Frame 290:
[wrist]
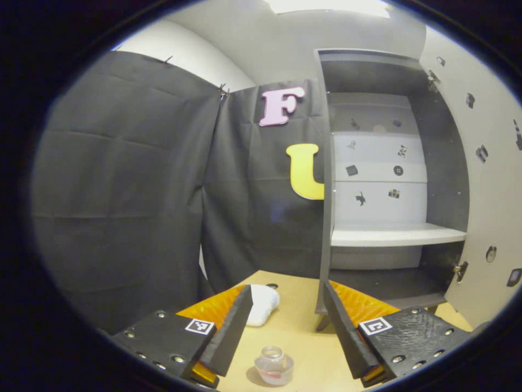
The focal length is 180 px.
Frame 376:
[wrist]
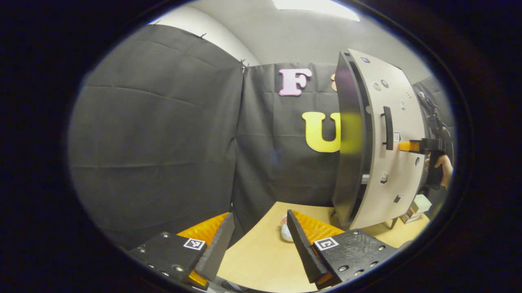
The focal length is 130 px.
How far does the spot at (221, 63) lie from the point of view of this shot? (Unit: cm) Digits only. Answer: 88.6
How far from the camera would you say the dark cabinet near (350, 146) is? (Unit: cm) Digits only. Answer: 47.9
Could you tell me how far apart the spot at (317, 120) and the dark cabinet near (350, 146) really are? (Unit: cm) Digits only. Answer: 47.5
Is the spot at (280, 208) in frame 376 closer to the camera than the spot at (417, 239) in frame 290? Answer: No.
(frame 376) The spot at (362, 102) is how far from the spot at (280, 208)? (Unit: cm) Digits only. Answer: 88.9
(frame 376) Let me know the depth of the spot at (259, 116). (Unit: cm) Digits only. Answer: 104.3
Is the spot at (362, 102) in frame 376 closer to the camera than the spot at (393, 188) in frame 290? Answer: Yes.
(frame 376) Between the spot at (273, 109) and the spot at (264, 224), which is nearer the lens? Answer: spot at (264, 224)
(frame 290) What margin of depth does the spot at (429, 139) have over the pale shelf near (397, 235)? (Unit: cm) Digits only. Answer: 5.5
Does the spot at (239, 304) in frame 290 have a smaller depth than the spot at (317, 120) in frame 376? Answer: Yes.
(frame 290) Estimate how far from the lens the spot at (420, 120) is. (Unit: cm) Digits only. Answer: 40.8
